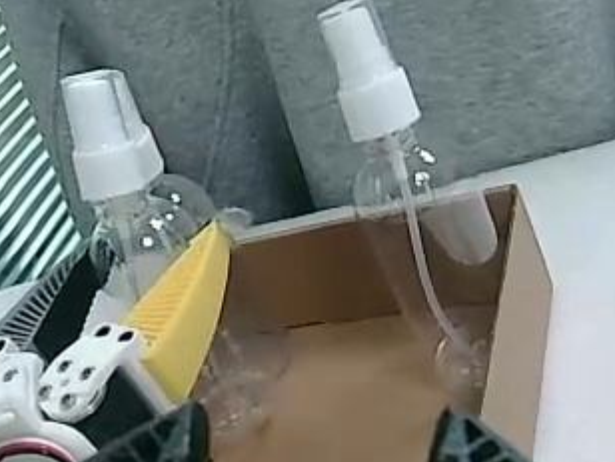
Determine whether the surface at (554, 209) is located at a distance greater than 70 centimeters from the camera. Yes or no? No
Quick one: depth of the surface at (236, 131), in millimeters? 534
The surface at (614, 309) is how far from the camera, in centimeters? 37.5
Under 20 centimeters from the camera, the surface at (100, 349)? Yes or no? No
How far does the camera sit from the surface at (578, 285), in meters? 0.396
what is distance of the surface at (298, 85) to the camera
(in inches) 18.9
